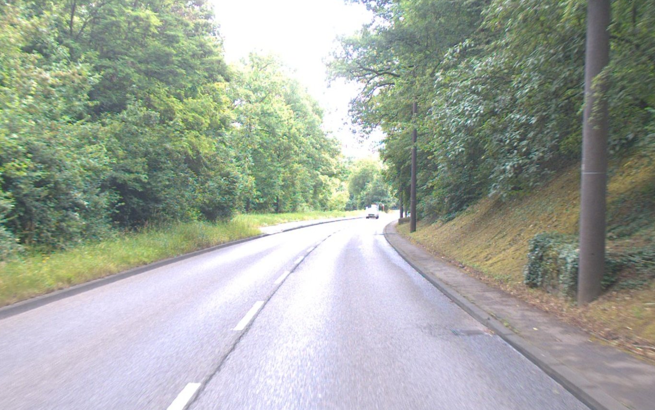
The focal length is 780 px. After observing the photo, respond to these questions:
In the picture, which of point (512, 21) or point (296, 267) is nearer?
point (512, 21)

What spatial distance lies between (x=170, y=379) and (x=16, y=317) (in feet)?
15.8

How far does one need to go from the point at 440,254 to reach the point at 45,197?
13.3m

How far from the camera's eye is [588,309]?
10.5 meters

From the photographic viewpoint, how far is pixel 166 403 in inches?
246

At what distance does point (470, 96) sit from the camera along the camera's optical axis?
1513 cm

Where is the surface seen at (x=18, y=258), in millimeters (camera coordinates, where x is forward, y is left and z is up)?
(13604, 5386, -888)

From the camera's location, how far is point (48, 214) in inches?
646

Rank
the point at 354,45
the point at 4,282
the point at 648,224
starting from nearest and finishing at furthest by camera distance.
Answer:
1. the point at 4,282
2. the point at 648,224
3. the point at 354,45

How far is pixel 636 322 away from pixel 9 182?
1192 cm

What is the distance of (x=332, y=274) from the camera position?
18868 millimetres

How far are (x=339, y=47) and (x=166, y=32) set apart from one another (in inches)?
843

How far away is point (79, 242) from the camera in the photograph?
18.7 m

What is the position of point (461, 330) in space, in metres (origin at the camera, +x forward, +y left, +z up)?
(10.15, -1.76, -1.57)

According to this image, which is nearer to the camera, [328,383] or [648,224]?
[328,383]

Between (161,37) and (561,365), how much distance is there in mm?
21863

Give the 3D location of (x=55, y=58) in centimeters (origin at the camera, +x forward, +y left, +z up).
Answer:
(2118, 737, 377)

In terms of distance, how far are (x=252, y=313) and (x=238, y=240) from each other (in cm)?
2221

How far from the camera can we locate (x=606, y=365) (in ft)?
23.7

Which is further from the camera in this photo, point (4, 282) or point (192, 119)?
point (192, 119)

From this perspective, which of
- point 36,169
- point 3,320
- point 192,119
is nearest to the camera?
point 3,320

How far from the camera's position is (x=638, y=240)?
461 inches

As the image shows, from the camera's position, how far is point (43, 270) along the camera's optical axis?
44.1ft
